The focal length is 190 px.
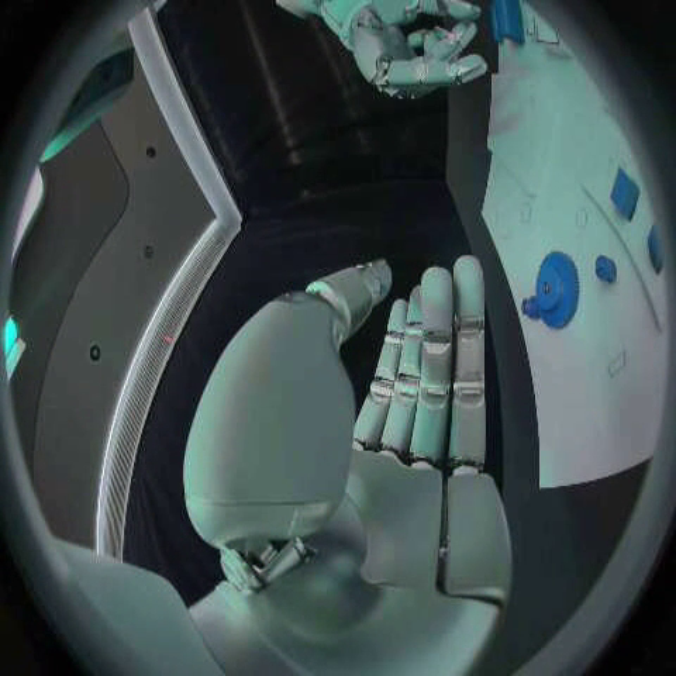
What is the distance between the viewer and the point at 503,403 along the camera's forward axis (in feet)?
0.784

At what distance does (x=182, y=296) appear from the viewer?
117.9cm

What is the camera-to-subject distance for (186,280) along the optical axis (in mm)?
1196

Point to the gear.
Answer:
(554, 289)
